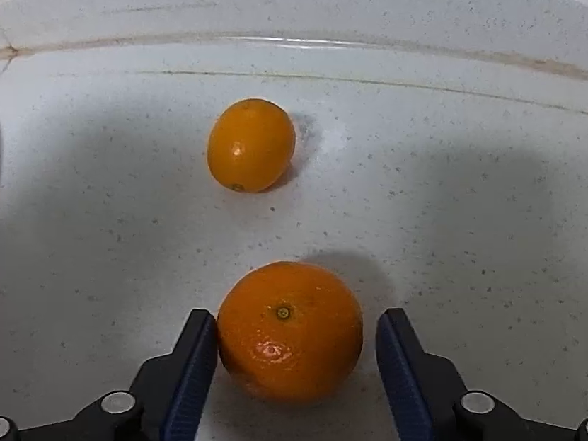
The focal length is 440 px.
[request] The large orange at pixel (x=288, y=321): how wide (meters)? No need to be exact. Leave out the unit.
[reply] 0.04
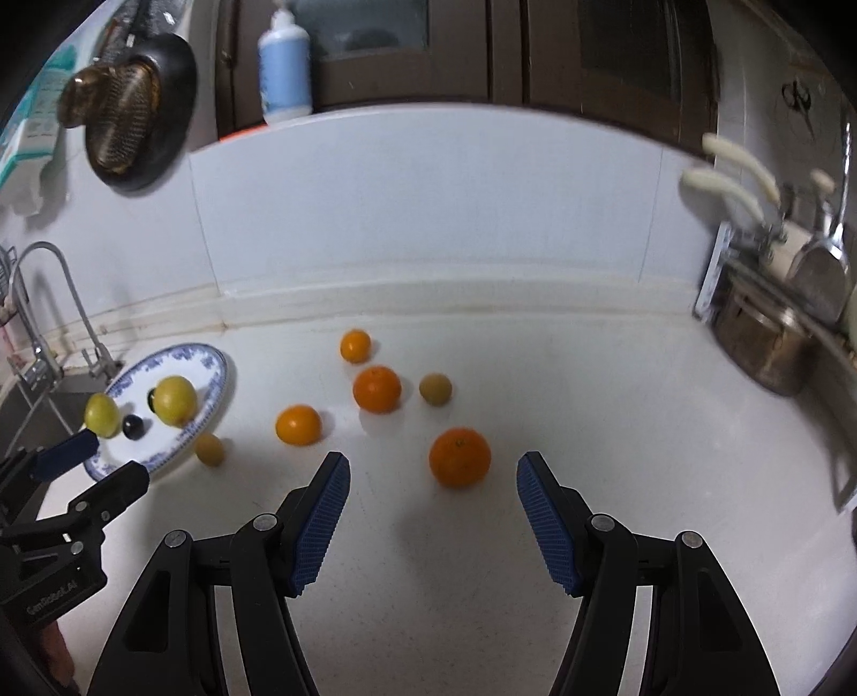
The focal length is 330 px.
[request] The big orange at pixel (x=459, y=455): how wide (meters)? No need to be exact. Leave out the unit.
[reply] 0.04
